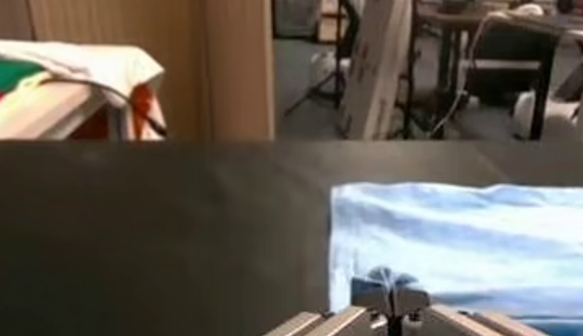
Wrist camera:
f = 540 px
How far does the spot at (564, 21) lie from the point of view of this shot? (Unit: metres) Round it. Looking through the camera, the spot at (564, 21) is about 1.7 m away.
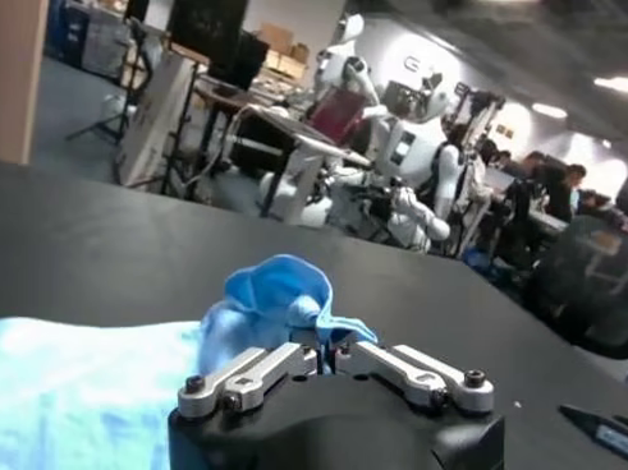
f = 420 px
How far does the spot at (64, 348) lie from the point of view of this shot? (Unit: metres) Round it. Looking through the camera, the spot at (64, 348) is about 0.3 m away.
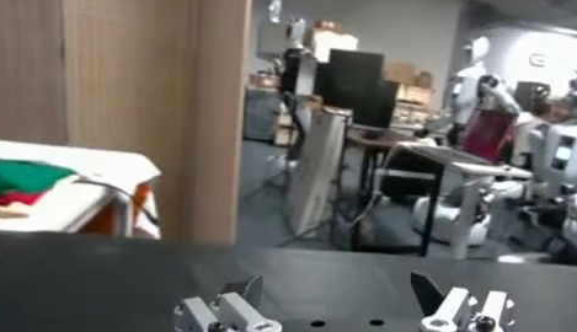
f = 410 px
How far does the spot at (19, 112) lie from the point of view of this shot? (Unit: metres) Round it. Looking through the camera, the spot at (19, 112) is about 1.7 m away.
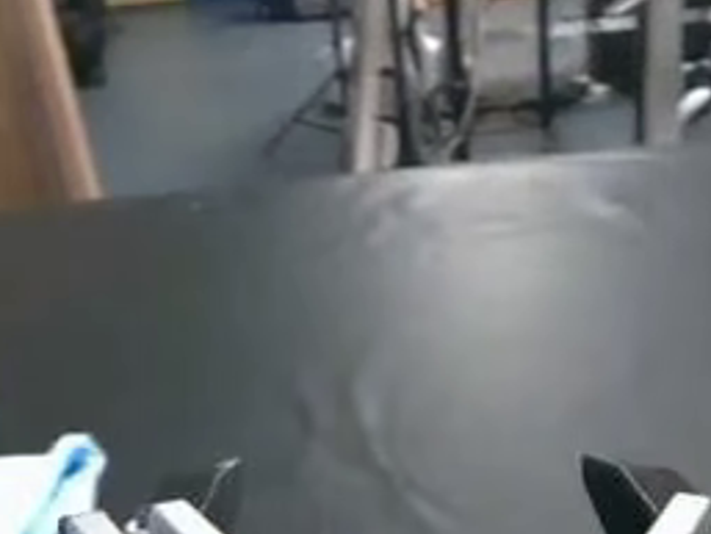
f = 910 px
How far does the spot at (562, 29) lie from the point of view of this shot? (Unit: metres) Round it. Looking through the camera, the spot at (562, 29) is about 4.0 m away.
